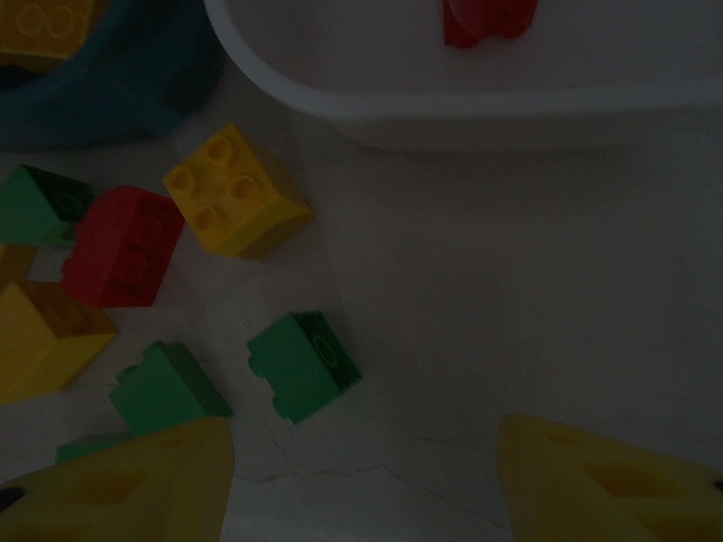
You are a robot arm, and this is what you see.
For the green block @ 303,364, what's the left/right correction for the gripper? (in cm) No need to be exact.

Approximately 2 cm to the left.

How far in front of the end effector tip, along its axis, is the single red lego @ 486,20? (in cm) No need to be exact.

Approximately 9 cm.

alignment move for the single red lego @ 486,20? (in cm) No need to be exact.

Move 4 cm to the right and 8 cm up to align with the single red lego @ 486,20.

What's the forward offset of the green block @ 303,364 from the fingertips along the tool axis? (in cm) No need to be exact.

Approx. 5 cm.

